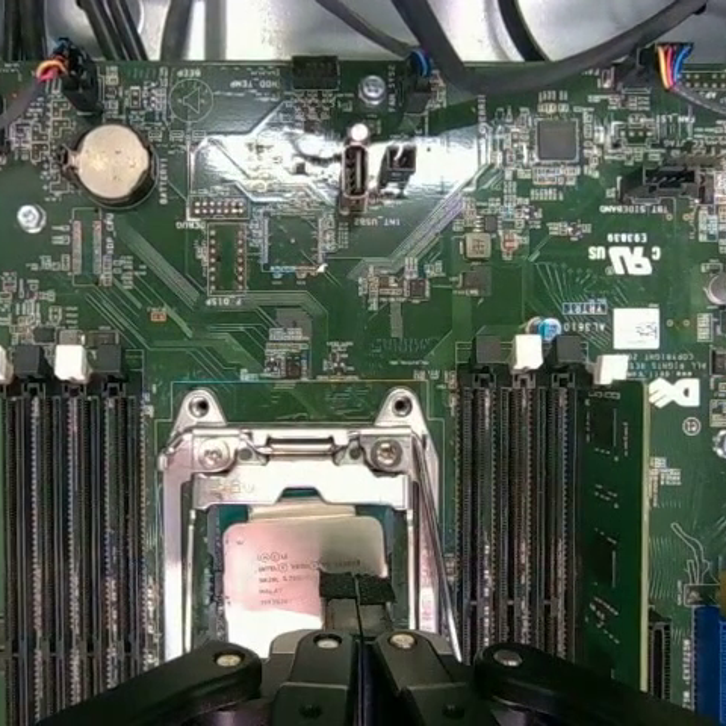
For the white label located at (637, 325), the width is 0.5 in.
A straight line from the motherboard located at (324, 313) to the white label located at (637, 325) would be 3.5 in long.
